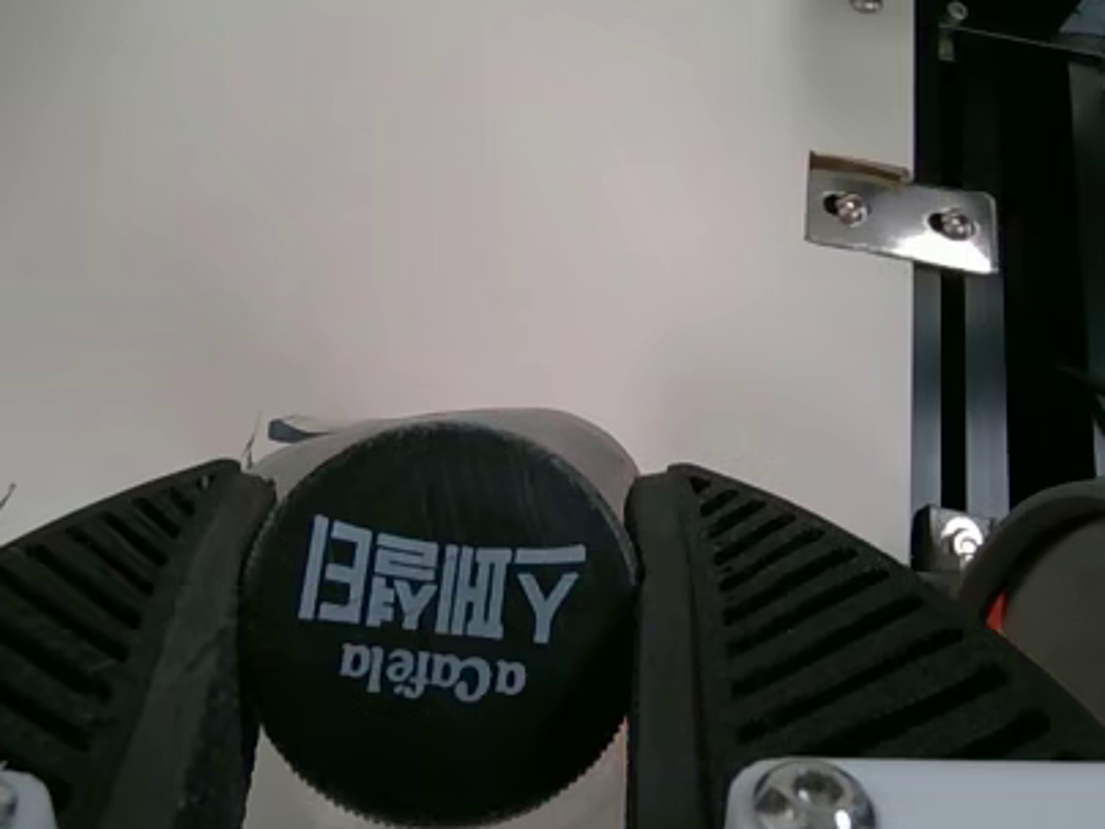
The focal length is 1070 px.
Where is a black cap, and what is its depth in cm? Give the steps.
Pixel: (436, 616)
Endpoints: (429, 827), (443, 423)
Size in the image = sqrt((443 - 429)^2 + (827 - 423)^2) = 404 px
Physical size: about 3.9 cm
Depth = focal length * physical size / size in the image = 1070 * 3.9 / 404 = 10.3 cm
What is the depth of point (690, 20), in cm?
40.7
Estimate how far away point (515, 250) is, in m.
0.364
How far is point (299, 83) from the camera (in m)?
0.380
